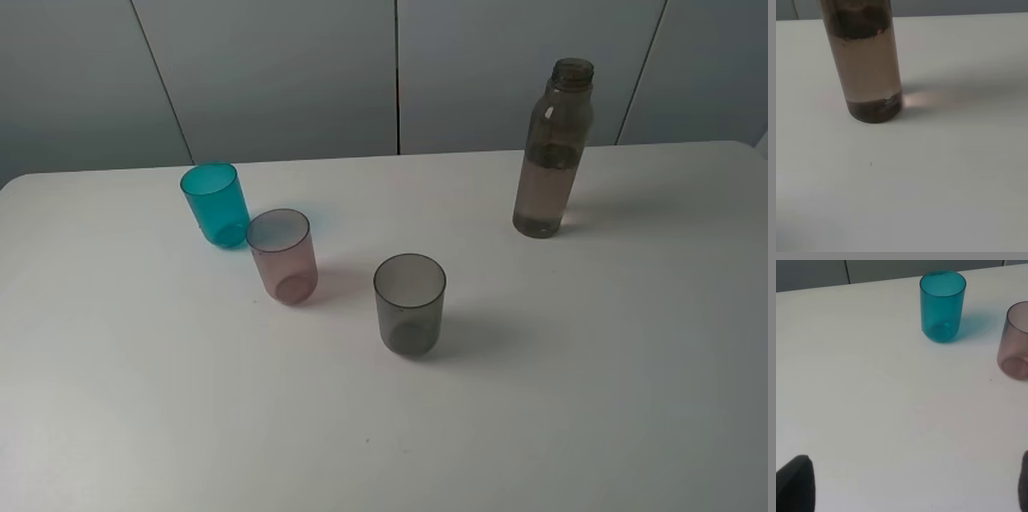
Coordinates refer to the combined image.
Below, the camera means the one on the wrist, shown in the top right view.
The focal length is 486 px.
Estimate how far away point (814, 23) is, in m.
0.741
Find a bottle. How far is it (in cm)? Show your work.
Position in the image: (861, 54)
Edges: (830, 43), (894, 33)
Apparent span = sqrt((894 - 830)^2 + (43 - 33)^2) = 65 px
Actual span ≈ 6.6 cm
Distance from the camera = focal length * actual span / apparent span = 486 * 6.6 / 65 = 49.3 cm
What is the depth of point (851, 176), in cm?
49.5
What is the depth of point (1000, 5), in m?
0.853
